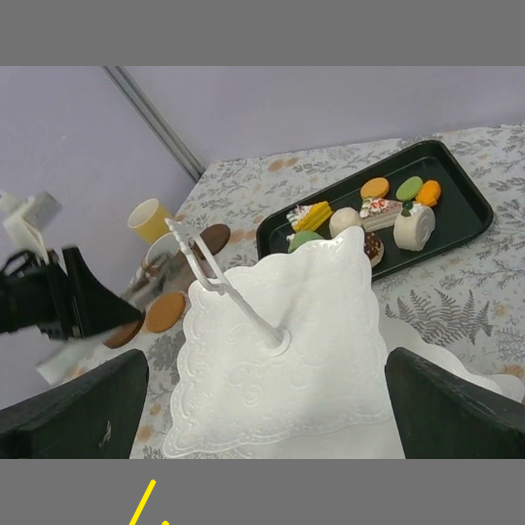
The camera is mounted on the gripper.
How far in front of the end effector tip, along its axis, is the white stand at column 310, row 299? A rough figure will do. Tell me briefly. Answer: Around 0.10 meters forward.
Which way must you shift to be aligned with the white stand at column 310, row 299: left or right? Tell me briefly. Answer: Looks like right.
